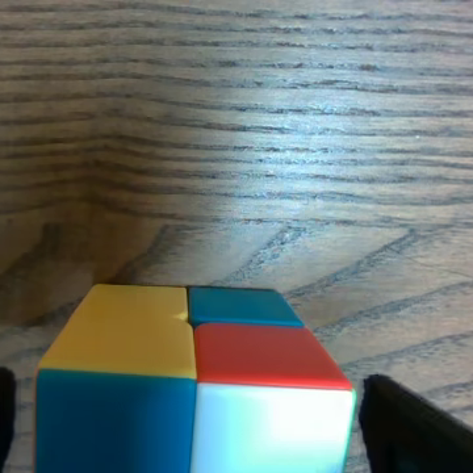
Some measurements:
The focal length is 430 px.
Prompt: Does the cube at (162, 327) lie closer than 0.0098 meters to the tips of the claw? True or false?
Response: False.

